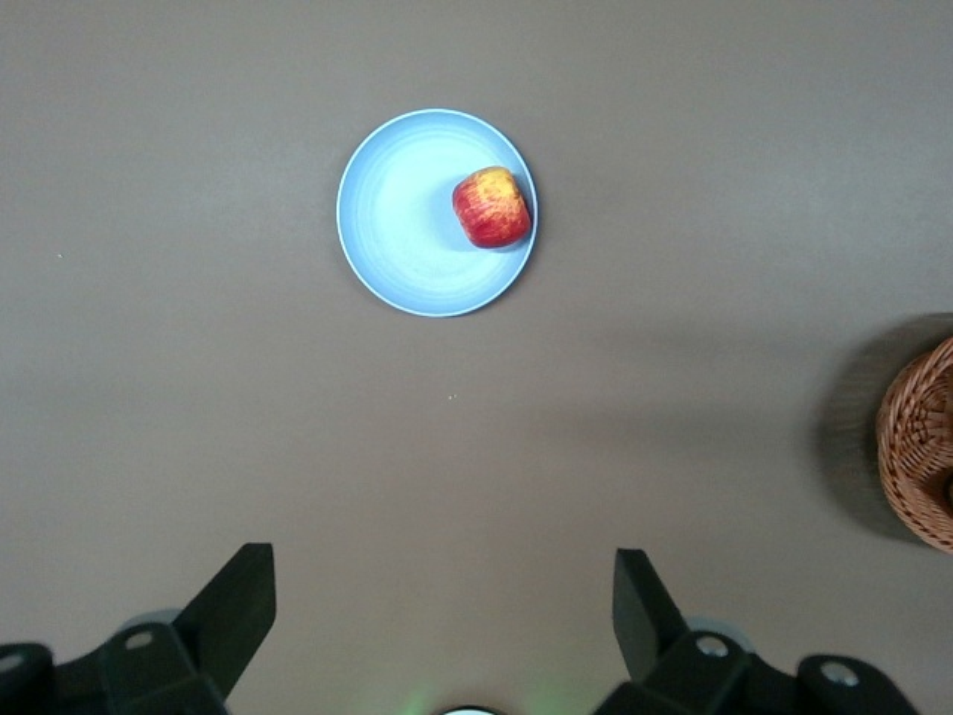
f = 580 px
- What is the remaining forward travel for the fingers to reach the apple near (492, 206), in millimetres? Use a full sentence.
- The remaining forward travel before the fingers are even with the apple near (492, 206) is 365 millimetres.
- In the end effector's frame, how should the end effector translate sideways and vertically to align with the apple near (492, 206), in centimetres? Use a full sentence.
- The in-plane displacement from the gripper axis to the apple near (492, 206) amounts to 1.9 centimetres to the right and 17.1 centimetres up.
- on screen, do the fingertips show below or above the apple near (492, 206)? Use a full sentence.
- The fingertips appear below the apple near (492, 206) in the camera image.
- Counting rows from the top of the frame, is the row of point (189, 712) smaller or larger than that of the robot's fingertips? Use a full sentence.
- The row number is larger for point (189, 712).
